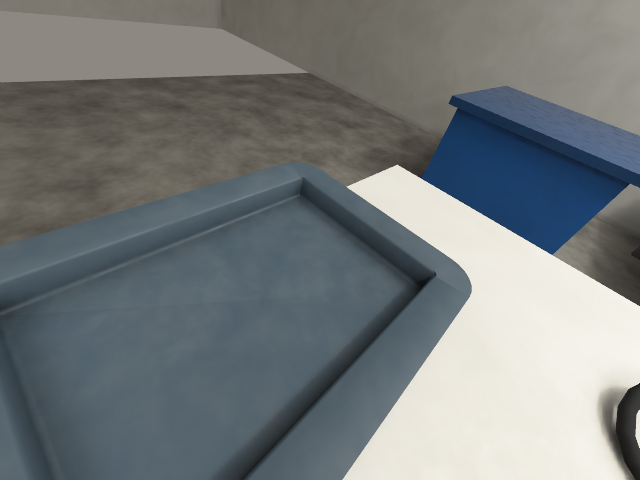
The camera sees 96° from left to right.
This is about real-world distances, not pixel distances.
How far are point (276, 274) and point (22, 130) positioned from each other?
8.502ft

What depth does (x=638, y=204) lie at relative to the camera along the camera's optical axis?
2624mm

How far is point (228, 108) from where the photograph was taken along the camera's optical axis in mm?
2895

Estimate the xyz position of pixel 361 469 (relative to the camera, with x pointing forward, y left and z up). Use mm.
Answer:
(266, -38, -212)

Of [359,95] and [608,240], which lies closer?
[608,240]

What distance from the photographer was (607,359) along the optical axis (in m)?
0.424

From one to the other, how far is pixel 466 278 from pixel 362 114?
361.7 centimetres

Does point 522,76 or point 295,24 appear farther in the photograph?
point 295,24

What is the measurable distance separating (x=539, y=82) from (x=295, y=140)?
7.907 feet

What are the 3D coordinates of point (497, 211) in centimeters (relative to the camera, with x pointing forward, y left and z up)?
(188.4, -116.3, 18.7)

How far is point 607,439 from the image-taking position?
33.6 centimetres

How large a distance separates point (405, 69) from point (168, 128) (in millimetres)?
2846

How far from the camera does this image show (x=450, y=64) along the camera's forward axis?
3201mm

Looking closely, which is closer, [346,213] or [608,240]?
[346,213]

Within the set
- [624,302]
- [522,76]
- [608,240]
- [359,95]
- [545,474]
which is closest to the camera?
[545,474]

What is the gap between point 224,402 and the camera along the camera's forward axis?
0.271 metres

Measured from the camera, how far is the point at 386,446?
0.930 feet

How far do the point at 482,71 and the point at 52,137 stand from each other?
384.0cm

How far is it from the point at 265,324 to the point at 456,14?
3905mm

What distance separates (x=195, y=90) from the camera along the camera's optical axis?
10.022 feet

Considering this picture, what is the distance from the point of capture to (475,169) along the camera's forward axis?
187.7 centimetres

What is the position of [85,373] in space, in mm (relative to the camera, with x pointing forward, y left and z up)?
(265, 216, -123)

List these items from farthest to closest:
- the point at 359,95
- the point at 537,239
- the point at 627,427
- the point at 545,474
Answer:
the point at 359,95 > the point at 537,239 > the point at 627,427 > the point at 545,474
